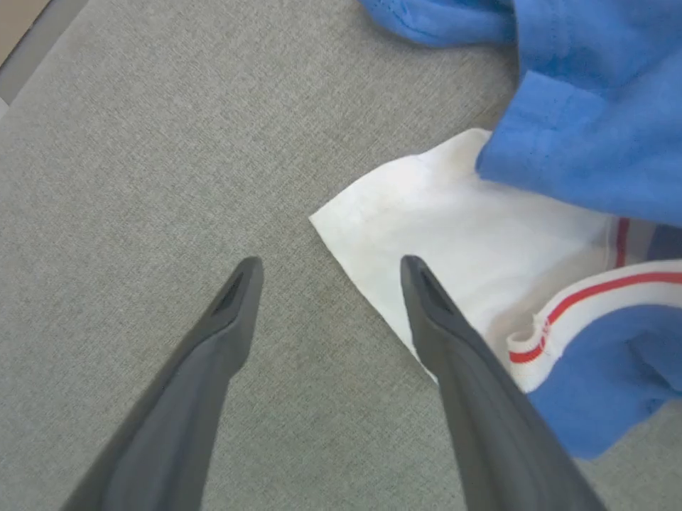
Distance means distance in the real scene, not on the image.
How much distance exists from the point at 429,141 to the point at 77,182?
16.8 centimetres

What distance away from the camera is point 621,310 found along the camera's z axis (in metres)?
0.14

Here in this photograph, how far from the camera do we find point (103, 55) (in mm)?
158

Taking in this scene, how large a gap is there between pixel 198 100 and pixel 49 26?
2.099ft

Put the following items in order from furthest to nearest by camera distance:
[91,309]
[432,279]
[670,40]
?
1. [91,309]
2. [670,40]
3. [432,279]

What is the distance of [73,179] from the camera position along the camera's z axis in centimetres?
15.9

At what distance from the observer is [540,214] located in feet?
0.50

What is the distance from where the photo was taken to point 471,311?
15.1 cm

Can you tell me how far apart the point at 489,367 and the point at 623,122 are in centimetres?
11.2

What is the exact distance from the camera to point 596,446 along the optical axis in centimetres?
15.1

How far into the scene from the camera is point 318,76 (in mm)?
151

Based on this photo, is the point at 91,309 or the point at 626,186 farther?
the point at 91,309

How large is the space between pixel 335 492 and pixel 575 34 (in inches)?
8.59

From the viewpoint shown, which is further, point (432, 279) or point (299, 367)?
point (299, 367)

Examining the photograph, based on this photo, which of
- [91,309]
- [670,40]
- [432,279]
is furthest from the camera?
[91,309]

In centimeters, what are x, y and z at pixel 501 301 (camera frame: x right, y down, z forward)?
(6.7, 1.9, 15.2)

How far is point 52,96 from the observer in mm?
160

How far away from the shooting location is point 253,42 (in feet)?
0.50

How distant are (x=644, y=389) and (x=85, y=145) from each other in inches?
10.54

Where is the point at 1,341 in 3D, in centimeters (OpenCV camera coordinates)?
(-17.6, 4.5, 16.4)

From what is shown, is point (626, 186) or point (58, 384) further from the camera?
point (58, 384)

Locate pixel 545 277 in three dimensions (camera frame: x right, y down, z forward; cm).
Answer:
(8.6, 0.9, 15.3)
